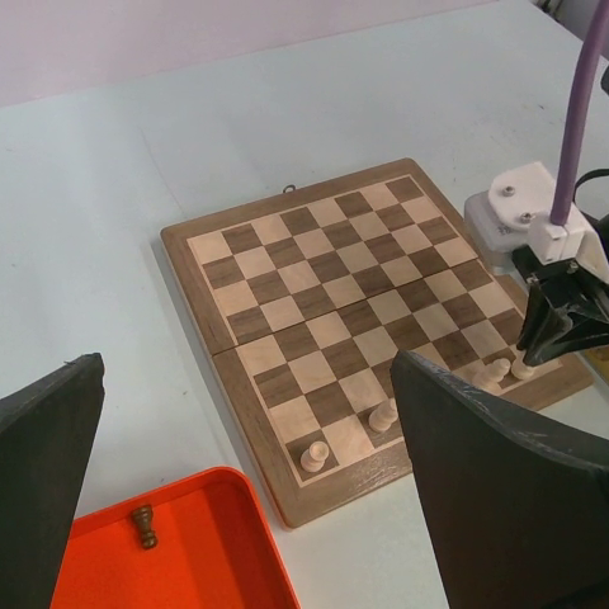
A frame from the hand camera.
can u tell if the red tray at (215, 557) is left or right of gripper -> Left
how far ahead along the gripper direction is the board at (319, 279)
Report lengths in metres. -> 0.222 metres
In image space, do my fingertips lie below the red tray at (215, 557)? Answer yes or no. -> No
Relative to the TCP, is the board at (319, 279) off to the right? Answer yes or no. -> Yes
